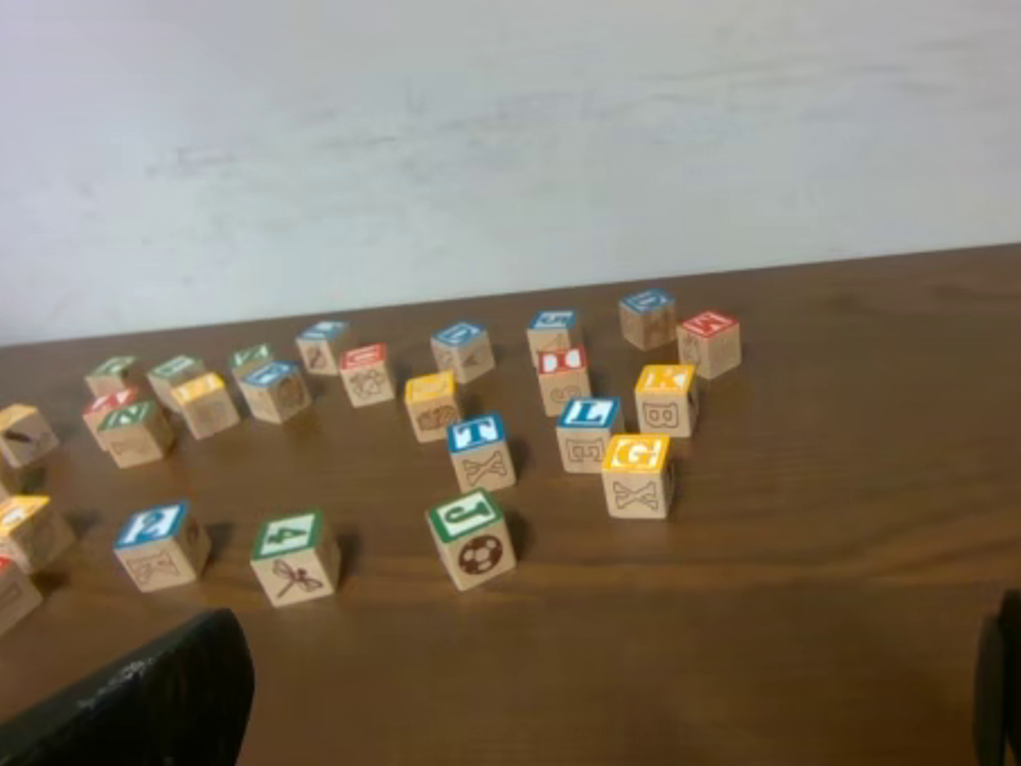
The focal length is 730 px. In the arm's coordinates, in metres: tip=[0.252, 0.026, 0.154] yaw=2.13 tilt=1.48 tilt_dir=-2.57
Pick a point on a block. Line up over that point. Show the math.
Block: at (467, 521)
Going straight down, the gripper lands: below the picture
Offset right in the picture ≈ -0.083 m
Offset up in the picture ≈ 0.196 m
Picture right, in the arm's axes = (cos(yaw), sin(yaw)) = (cos(2.13), sin(2.13)) = (-0.531, 0.848)
Picture up, in the arm's axes = (-sin(yaw), cos(yaw)) = (-0.848, -0.531)
Move = offset right · picture right + offset up · picture up = -0.083 · (-0.531, 0.848) + 0.196 · (-0.848, -0.531) = (-0.122, -0.174) m
New position = tip + move = (0.252, 0.026) + (-0.122, -0.174) = (0.130, -0.148) m
Length of the move = √((-0.122)² + (-0.174)²) = 0.213 m
Lined up already (within 0.02 m)? 0.213 ≥ 0.02, so no
